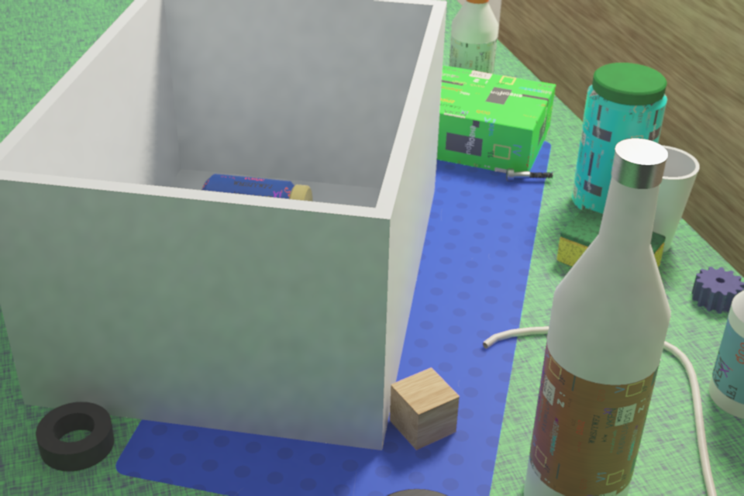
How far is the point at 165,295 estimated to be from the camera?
75.4cm

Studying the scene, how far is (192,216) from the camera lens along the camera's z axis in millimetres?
710

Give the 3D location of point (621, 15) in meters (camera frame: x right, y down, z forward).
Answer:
(0.371, -0.347, 1.517)

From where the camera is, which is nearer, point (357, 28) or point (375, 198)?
point (357, 28)

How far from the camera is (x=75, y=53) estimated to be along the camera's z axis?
4.648ft

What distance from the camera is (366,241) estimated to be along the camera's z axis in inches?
27.50

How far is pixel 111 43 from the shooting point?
91.9 centimetres

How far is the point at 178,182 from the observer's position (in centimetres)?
113.3

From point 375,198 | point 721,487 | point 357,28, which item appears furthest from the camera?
point 375,198

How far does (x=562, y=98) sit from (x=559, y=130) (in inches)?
19.77

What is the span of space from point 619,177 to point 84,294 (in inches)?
15.94

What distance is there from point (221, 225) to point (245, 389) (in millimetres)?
153

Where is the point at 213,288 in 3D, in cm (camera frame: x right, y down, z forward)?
(-11.6, 3.0, 74.3)

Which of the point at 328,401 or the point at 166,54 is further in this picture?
the point at 166,54

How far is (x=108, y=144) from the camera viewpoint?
936mm

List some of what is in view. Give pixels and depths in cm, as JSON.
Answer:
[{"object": "box", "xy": [492, 119], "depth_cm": 114.6}]

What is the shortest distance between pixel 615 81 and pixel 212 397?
1.691 feet

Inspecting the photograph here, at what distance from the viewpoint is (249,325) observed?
0.758 meters
